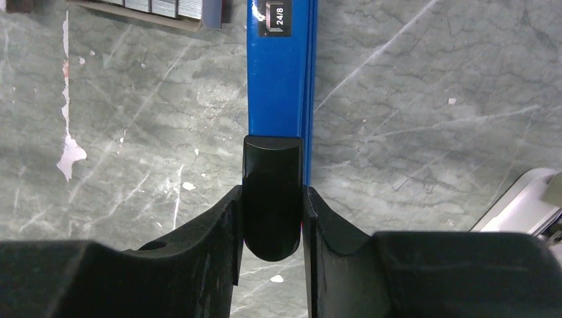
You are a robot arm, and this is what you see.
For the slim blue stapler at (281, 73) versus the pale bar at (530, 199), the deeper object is the pale bar.
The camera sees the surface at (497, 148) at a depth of seventeen centimetres.
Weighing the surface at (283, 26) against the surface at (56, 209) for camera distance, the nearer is the surface at (283, 26).
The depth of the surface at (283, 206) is thirteen centimetres.
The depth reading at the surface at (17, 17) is fifteen centimetres.
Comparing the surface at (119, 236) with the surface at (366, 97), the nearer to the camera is the surface at (366, 97).
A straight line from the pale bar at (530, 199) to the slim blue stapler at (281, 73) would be sixteen centimetres long.
